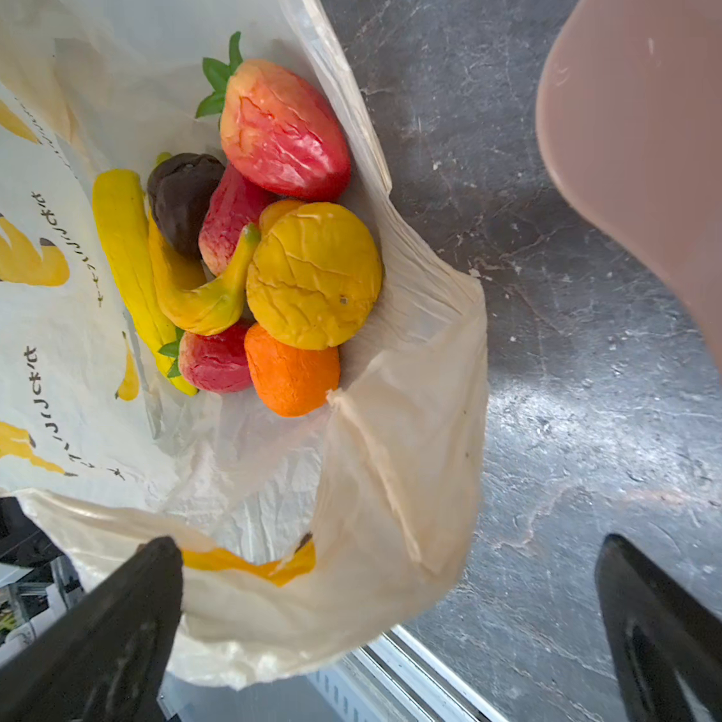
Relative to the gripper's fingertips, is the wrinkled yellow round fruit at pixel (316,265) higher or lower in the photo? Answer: Higher
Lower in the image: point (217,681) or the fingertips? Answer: Point (217,681)
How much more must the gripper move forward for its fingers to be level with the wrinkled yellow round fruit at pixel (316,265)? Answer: Approx. 12.3cm
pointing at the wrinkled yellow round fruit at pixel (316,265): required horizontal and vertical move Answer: Left by 3.5cm and up by 2.4cm
